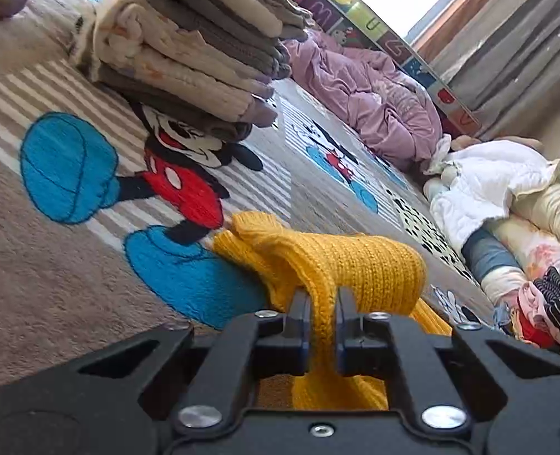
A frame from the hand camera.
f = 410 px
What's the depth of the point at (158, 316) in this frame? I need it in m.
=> Close to 0.222 m.
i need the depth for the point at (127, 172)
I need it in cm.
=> Roughly 30.2 cm.
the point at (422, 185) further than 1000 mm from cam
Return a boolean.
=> true
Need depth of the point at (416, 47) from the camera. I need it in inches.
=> Approximately 67.4 in.
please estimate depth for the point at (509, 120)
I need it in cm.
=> Approximately 177.1 cm.
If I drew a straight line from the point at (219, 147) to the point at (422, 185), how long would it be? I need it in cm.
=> They're about 126.2 cm apart.
